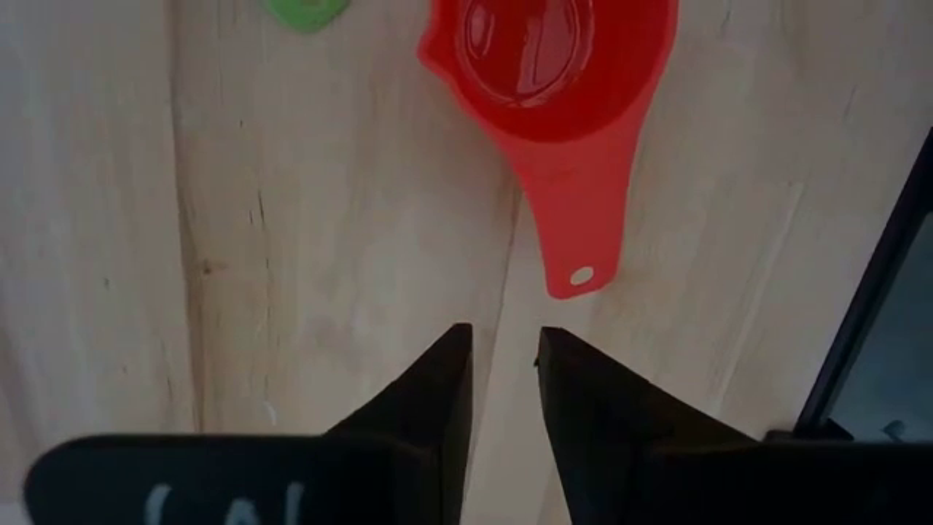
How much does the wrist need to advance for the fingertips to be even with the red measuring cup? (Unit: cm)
10.3 cm.
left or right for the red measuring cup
Right.
